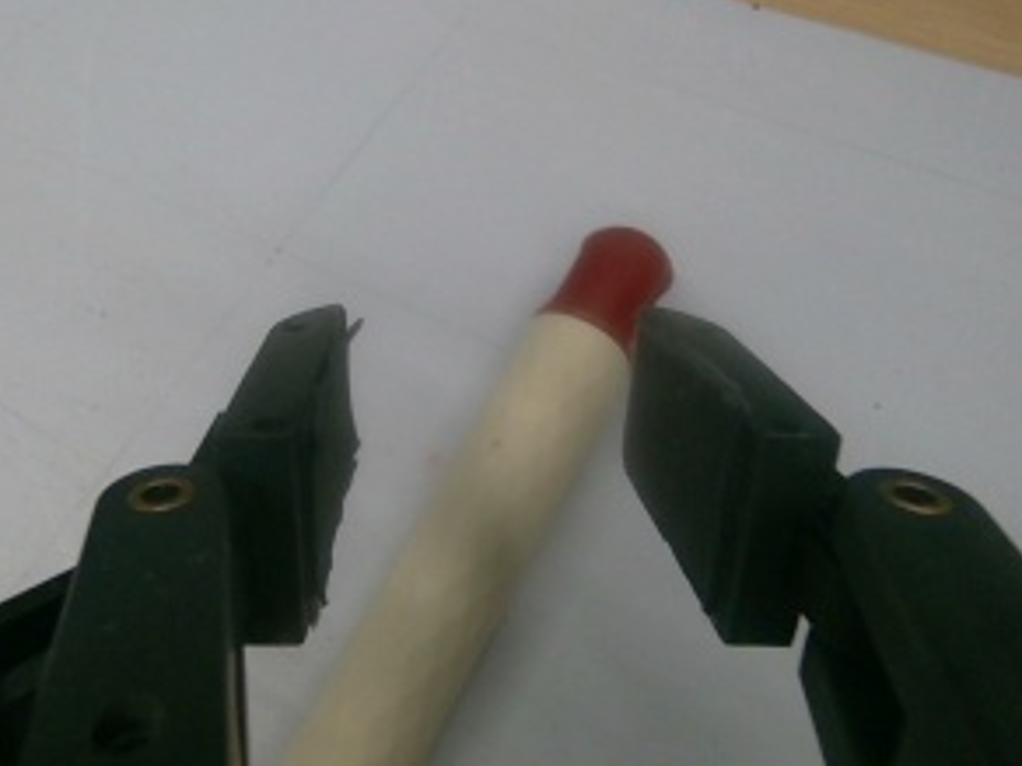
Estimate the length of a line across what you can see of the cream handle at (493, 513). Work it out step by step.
Real size ≈ 2.1 cm
Endpoints: (439, 483), (543, 541)
Size in pixels = sqrt((543 - 439)^2 + (541 - 483)^2) = 119 px
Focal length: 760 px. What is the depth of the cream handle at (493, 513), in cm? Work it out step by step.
Depth = focal length * real size / size in pixels = 760 * 2.1 / 119 = 13.4 cm
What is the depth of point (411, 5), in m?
0.242
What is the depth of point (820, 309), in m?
0.181
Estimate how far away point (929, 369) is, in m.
0.173
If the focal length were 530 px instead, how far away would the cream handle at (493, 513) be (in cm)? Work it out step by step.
Depth = focal length * real size / size in pixels = 530 * 2.1 / 119 = 9.4 cm
